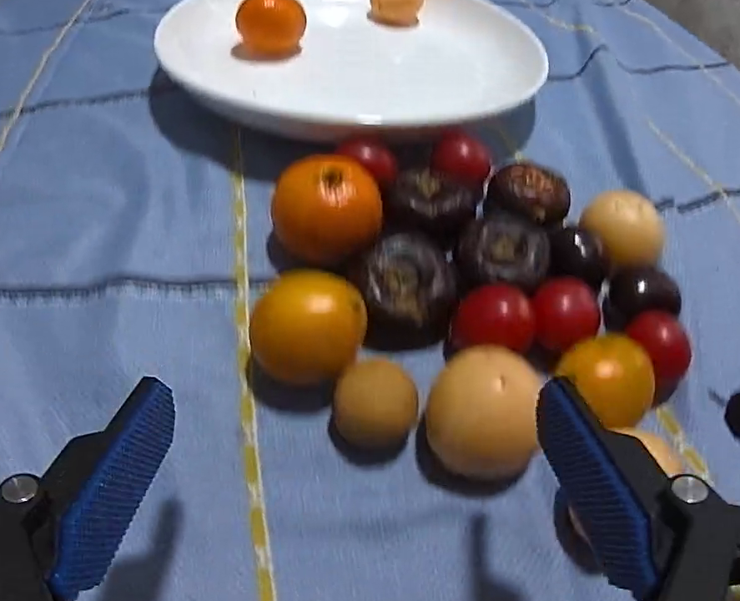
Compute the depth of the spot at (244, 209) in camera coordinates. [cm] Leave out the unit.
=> 23.1
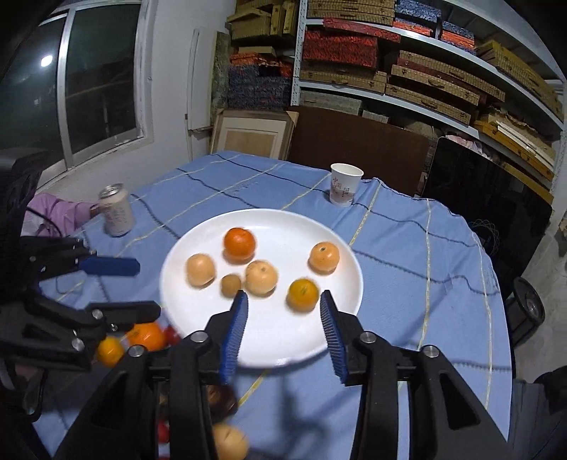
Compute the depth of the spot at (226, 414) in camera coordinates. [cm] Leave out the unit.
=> 14.6
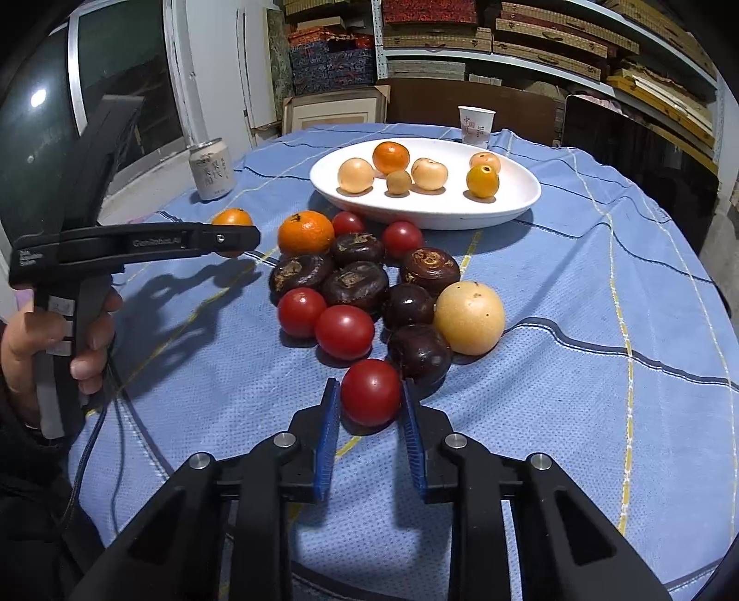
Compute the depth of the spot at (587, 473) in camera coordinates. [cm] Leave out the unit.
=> 9.6
